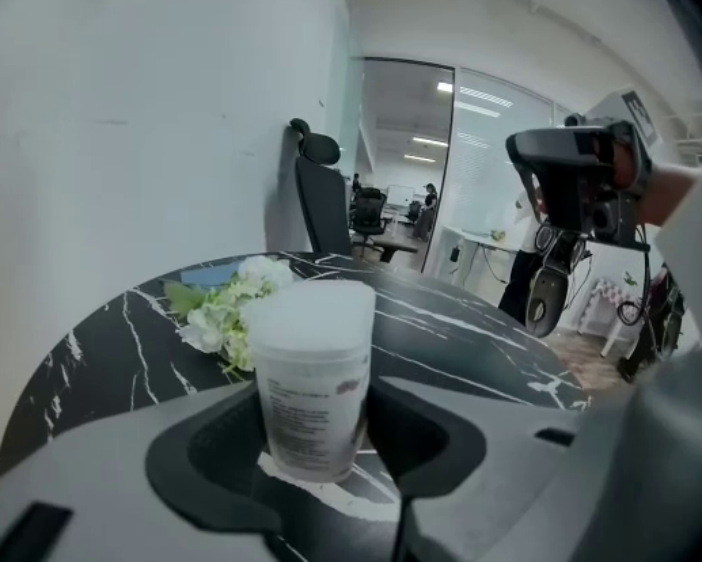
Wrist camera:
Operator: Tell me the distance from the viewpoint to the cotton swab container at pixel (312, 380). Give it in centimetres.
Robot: Approximately 6.0 centimetres.
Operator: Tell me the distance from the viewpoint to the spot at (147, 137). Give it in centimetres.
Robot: Approximately 20.8 centimetres.
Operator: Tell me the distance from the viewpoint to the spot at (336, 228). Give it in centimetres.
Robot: Approximately 92.1 centimetres.
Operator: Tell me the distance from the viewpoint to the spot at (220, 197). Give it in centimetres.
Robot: Approximately 44.7 centimetres.
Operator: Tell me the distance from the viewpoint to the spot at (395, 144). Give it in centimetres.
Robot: Approximately 349.1 centimetres.
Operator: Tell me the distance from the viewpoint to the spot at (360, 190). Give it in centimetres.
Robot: Approximately 332.4 centimetres.
